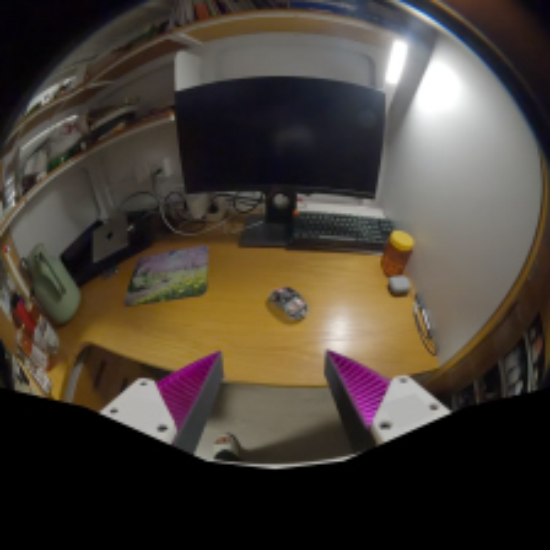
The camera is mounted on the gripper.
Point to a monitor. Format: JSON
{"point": [281, 136]}

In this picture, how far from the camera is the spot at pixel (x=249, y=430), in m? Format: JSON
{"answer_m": 1.018}

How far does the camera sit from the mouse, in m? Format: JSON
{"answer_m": 0.485}

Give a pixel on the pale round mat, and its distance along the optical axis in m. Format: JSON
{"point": null, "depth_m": null}

